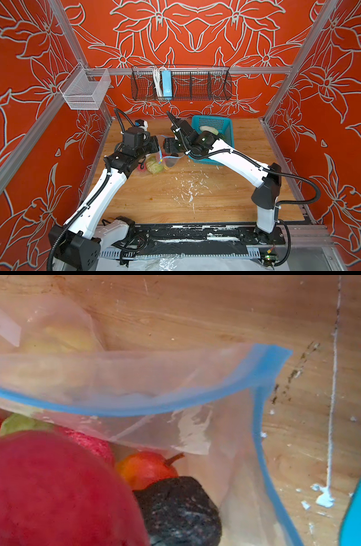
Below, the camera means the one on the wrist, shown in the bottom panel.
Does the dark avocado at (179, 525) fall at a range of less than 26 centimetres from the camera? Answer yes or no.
yes
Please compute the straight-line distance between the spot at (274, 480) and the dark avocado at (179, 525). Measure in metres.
approx. 0.147 metres
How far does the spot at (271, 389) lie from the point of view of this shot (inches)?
approx. 13.2 inches
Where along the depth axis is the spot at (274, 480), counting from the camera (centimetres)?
approx. 33.1 centimetres
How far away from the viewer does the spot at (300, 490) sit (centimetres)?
approx. 32.9 centimetres
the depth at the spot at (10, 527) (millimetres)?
approx. 77 millimetres
